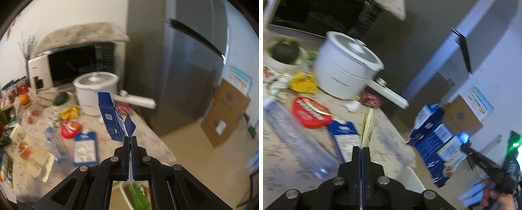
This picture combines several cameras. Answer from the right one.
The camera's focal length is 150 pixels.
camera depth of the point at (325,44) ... 0.431 m
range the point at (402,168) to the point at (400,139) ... 0.146 m
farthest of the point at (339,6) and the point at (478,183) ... the point at (478,183)
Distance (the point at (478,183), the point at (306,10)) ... 2.995 m
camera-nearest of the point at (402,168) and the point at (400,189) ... the point at (400,189)
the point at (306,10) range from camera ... 0.384 m
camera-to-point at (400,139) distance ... 0.603 m
